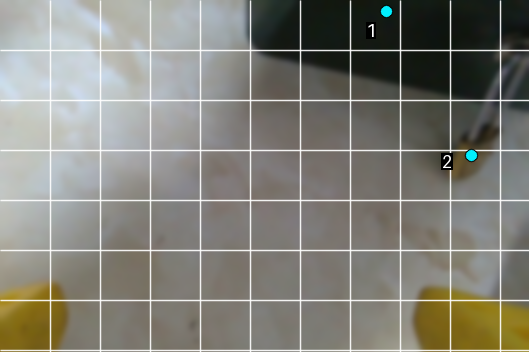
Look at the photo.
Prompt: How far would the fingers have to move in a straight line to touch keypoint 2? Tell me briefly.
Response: Keypoint 2 sits 17 centimeters from the gripper's fingertips.

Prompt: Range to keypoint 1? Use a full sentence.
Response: In this image, the depth of keypoint 1 is roughly 14 centimeters.

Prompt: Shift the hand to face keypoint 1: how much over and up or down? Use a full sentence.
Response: Before approaching keypoint 1, the arm must first move 6 centimeters to the right and 7 centimeters up.

